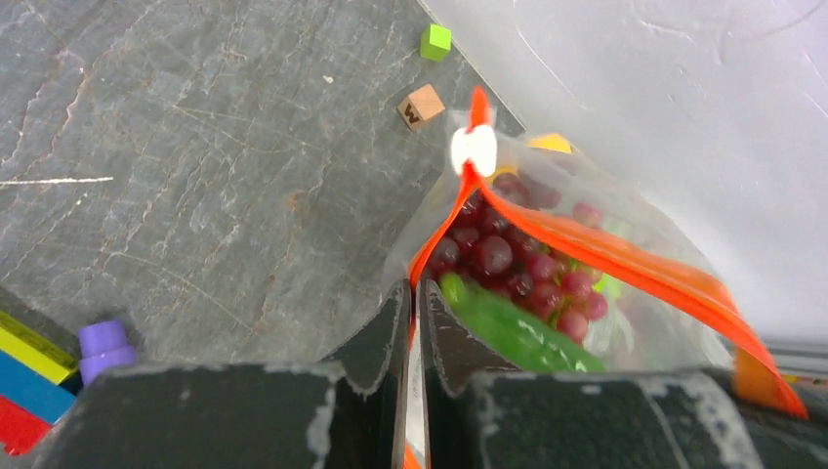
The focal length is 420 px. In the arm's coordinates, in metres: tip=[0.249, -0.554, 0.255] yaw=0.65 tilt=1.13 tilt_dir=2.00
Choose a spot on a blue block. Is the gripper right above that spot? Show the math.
Blue block: pixel (26, 388)
Going straight down, the gripper lands at: (302, 309)
Error right in the picture ≈ -0.169 m
Error up in the picture ≈ -0.050 m
Picture right, in the arm's axes = (cos(yaw), sin(yaw)) = (cos(0.65), sin(0.65)) = (0.796, 0.605)
Picture up, in the arm's axes = (-sin(yaw), cos(yaw)) = (-0.605, 0.796)
Move = error right × picture right + error up × picture up = -0.169 × (0.796, 0.605) + (-0.050) × (-0.605, 0.796) = (-0.104, -0.142) m
Goal = tip + move = (0.249, -0.554) + (-0.104, -0.142) = (0.145, -0.696) m
Length of the move = √((-0.104)² + (-0.142)²) = 0.176 m
Lined up (within 0.02 m)? 0.176 ≥ 0.02, so no
